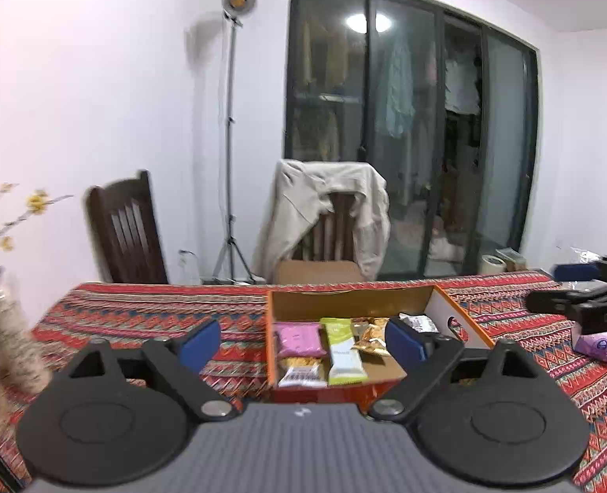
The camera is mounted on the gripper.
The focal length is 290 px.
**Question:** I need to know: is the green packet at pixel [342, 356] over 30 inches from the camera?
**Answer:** No.

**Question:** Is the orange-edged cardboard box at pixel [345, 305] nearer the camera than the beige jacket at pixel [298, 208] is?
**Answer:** Yes.

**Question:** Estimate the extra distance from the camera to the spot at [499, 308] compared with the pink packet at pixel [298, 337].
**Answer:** 4.3 inches.

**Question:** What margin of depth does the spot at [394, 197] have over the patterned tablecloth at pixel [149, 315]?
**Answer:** 64.2 inches.

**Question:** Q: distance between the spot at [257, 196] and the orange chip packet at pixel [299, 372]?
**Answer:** 60.9 inches.

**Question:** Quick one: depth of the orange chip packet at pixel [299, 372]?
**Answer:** 14.0 inches.

